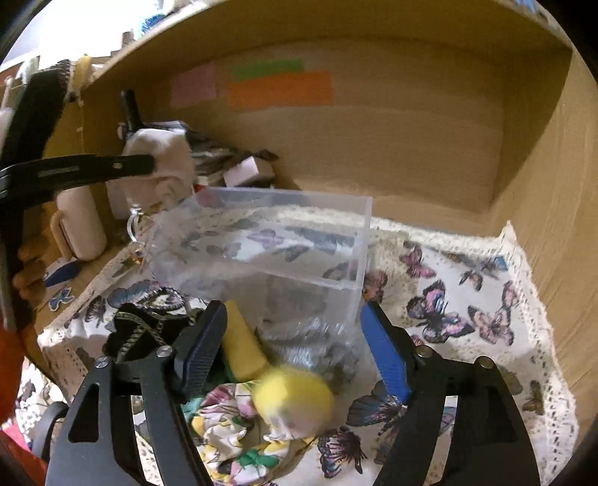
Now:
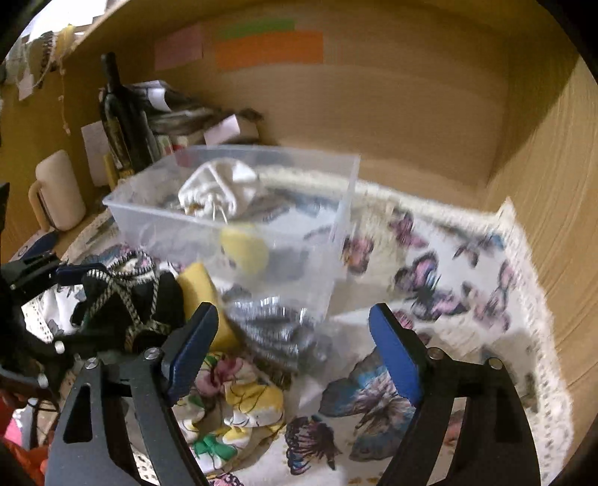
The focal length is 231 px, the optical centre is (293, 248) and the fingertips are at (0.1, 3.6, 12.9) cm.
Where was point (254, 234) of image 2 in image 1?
[279, 273]
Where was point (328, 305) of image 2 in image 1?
[350, 334]
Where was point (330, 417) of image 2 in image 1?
[357, 427]
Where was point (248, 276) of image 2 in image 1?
[277, 312]
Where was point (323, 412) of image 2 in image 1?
[350, 424]
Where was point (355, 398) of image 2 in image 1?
[378, 410]
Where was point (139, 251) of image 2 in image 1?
[169, 288]
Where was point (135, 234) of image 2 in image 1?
[163, 271]
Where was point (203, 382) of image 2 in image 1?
[246, 406]
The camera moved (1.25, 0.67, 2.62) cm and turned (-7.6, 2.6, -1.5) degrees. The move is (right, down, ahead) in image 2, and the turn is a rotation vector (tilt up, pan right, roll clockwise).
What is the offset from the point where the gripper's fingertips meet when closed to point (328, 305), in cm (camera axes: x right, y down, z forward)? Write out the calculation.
Same point in image 1: (350, 334)
Lens distortion: small
With the camera's turn undone = (350, 334) rotated by (7.6, -2.6, 1.5) degrees = (335, 301)
Disparity in x = 335 - 328 = 7 px, too small to triangulate
Estimated depth ≈ 17.4 cm
Right of the camera ≈ 2.7 cm
Down from the camera ≈ 4.5 cm
Offset = (right, down, depth) - fingertips = (2.7, 4.5, 17.4) - (0.1, 3.6, 12.9) = (2.6, 0.9, 4.5) cm
Between the fingers? no
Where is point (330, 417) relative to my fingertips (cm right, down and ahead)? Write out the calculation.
Same point in image 1: (357, 427)
Lens distortion: too large to triangulate
Estimated depth ≈ 11.1 cm
Right of the camera ≈ 2.3 cm
Down from the camera ≈ 10.3 cm
Offset = (right, down, depth) - fingertips = (2.3, 10.3, 11.1) - (0.1, 3.6, 12.9) = (2.2, 6.7, -1.8) cm
Between the fingers? no
